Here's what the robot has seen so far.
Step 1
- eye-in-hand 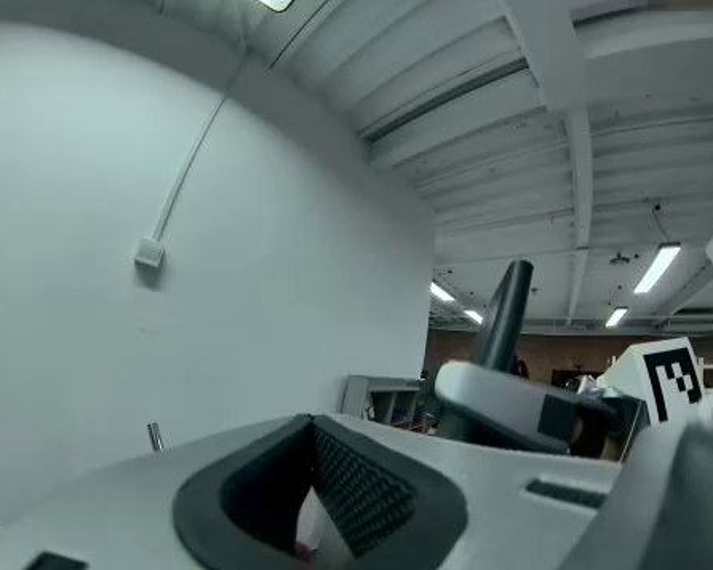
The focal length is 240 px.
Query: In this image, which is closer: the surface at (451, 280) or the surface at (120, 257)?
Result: surface at (120, 257)
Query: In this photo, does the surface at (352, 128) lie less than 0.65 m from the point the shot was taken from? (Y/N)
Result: N
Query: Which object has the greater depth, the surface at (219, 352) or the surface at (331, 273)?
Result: surface at (331, 273)
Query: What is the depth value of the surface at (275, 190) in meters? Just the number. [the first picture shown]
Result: 1.09
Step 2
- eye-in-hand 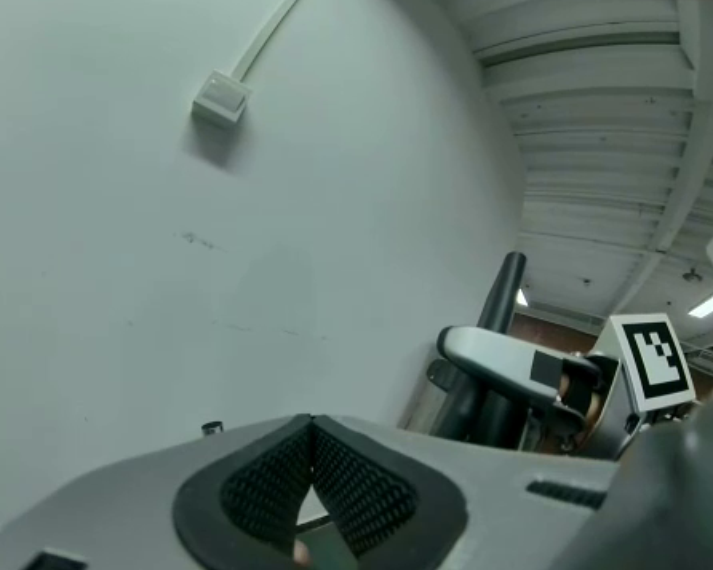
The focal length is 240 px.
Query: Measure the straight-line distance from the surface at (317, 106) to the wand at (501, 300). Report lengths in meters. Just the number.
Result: 0.59
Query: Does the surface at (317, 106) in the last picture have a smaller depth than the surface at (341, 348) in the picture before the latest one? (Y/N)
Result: Y
